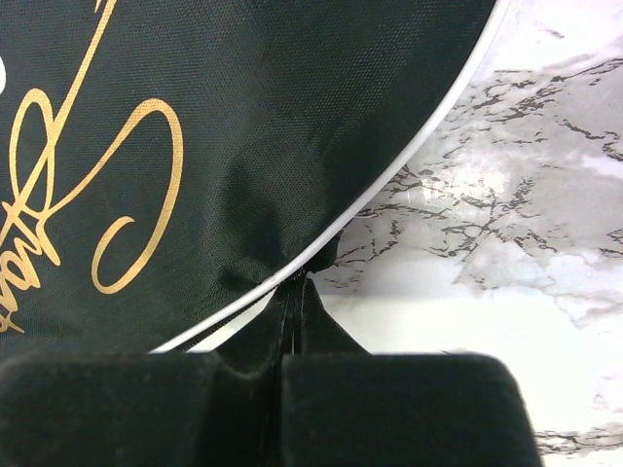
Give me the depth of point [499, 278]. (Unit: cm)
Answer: 13.8 cm.
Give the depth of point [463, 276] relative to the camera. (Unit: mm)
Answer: 140 mm.
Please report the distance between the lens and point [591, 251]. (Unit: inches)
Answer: 5.1 in.
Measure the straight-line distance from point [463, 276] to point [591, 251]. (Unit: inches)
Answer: 1.7 in.
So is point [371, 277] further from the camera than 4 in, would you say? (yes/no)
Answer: Yes.
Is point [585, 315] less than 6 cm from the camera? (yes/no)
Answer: No.
